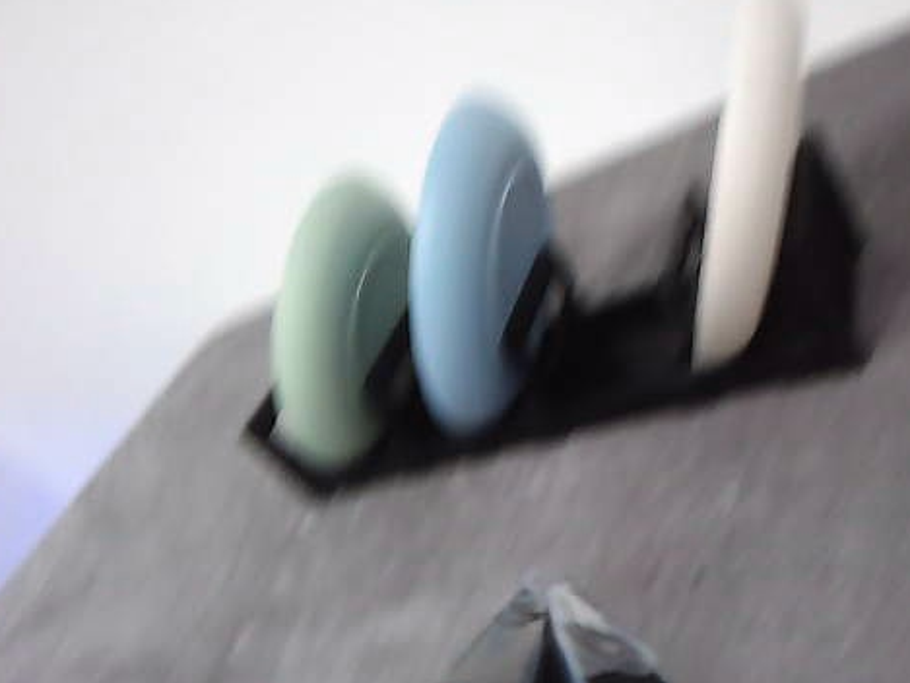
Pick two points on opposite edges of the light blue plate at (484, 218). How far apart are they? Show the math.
Actual size ≈ 18.1 cm
Edge pixels: (454, 432), (499, 110)
Size in pixels = √((499 − 454)² + (432 − 110)²) = 325 px
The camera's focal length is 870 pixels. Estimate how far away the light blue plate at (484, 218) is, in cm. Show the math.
Depth = focal length × actual size ÷ size in pixels = 870 × 18.1 ÷ 325 = 48.5 cm
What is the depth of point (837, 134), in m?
0.606
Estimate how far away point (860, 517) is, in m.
0.372
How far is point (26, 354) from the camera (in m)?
1.132
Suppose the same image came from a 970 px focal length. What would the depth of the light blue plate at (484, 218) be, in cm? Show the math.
Depth = focal length × actual size ÷ size in pixels = 970 × 18.1 ÷ 325 = 54.0 cm
